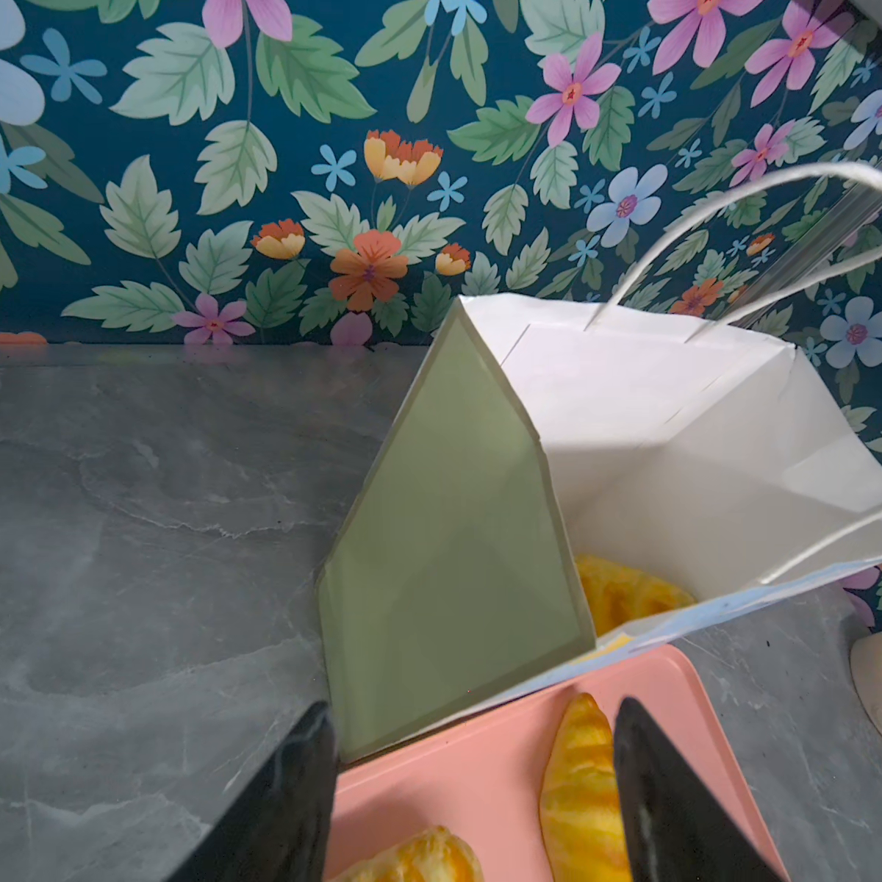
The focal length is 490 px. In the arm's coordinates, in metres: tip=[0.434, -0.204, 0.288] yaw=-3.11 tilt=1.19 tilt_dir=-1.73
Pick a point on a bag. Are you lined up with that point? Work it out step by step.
Bag: at (647, 439)
Spot straight below the gripper: (277, 828)
Offset right in the image ~ 0.161 m
Offset up in the image ~ 0.182 m
Image right, in the arm's axes = (cos(yaw), sin(yaw)) = (cos(-3.11), sin(-3.11)) = (-1.000, -0.032)
Image up, in the arm's axes = (-sin(yaw), cos(yaw)) = (0.032, -1.000)
Move = offset right * image right + offset up * image up = 0.161 * (-1.000, -0.032) + 0.182 * (0.032, -1.000) = (-0.155, -0.187) m
Goal = tip + move = (0.434, -0.204) + (-0.155, -0.187) = (0.279, -0.391) m
Length of the move = sqrt((-0.155)**2 + (-0.187)**2) = 0.243 m
Lined up (within 0.02 m)? 0.243 >= 0.02, so no
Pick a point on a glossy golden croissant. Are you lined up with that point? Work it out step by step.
Glossy golden croissant: at (578, 806)
Spot straight below the gripper: (277, 828)
Offset right in the image ~ 0.179 m
Offset up in the image ~ 0.010 m
Image right, in the arm's axes = (cos(yaw), sin(yaw)) = (cos(-3.11), sin(-3.11)) = (-1.000, -0.032)
Image up, in the arm's axes = (-sin(yaw), cos(yaw)) = (0.032, -1.000)
Move = offset right * image right + offset up * image up = 0.179 * (-1.000, -0.032) + 0.010 * (0.032, -1.000) = (-0.179, -0.016) m
Goal = tip + move = (0.434, -0.204) + (-0.179, -0.016) = (0.255, -0.220) m
Length of the move = sqrt((-0.179)**2 + (-0.016)**2) = 0.180 m
Lined up (within 0.02 m)? 0.180 >= 0.02, so no
